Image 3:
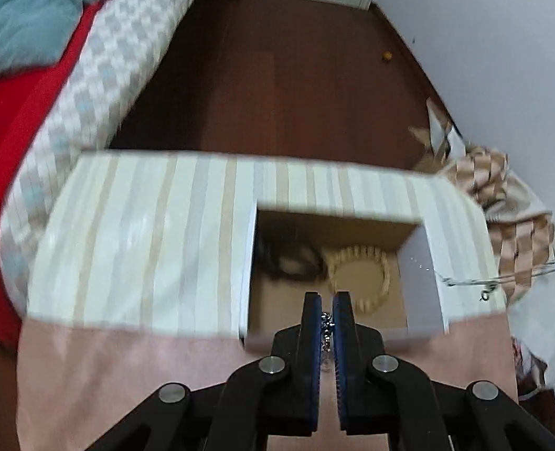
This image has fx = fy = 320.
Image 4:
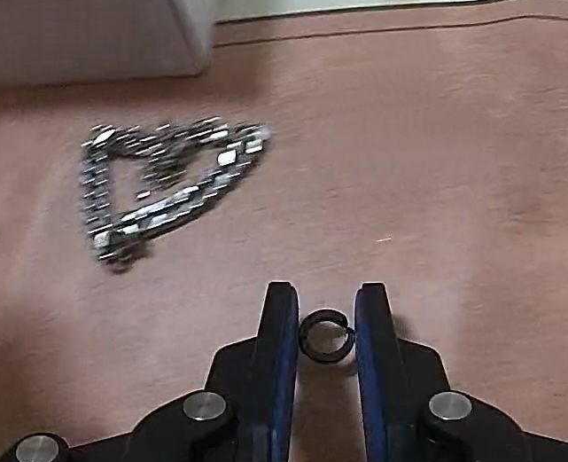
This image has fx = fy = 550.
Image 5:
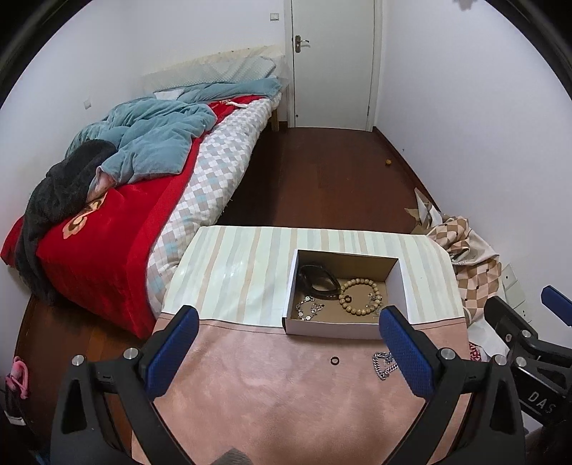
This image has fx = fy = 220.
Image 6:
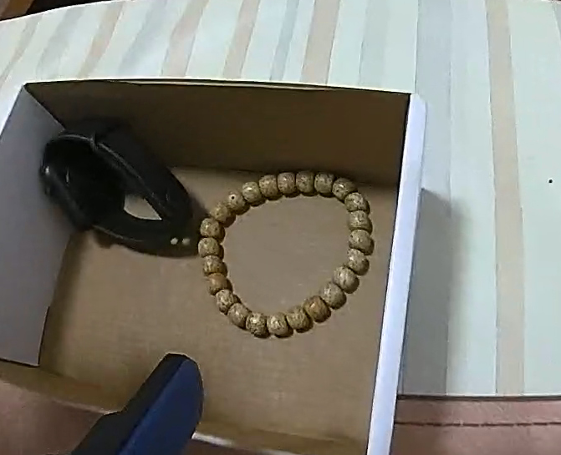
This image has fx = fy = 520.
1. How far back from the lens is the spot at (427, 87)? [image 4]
The spot at (427, 87) sits about 16.0 cm away.
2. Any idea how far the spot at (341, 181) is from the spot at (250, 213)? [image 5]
Looks like 64.4 cm.
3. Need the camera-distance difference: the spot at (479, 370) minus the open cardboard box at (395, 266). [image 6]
4.8 cm farther.
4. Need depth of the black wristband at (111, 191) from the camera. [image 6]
Looks like 24.3 cm.
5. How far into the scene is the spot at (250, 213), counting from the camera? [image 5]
Looks like 118.6 cm.
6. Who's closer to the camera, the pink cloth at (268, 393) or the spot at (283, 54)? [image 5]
I'd say the pink cloth at (268, 393).
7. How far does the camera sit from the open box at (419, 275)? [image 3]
Estimated at 30.5 cm.
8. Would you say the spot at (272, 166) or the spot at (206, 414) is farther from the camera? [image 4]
The spot at (272, 166) sits farther back.
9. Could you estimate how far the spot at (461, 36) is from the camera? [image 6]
I'd say 24.5 cm.
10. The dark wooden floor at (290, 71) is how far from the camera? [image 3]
Close to 129.0 cm.
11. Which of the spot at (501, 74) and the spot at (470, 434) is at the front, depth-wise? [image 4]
The spot at (470, 434), by the look of it.
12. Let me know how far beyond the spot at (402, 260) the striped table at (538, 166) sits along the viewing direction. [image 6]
The striped table at (538, 166) sits 7.0 cm further back.
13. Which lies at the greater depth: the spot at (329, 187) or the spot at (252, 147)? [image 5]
The spot at (329, 187) is the farther one.
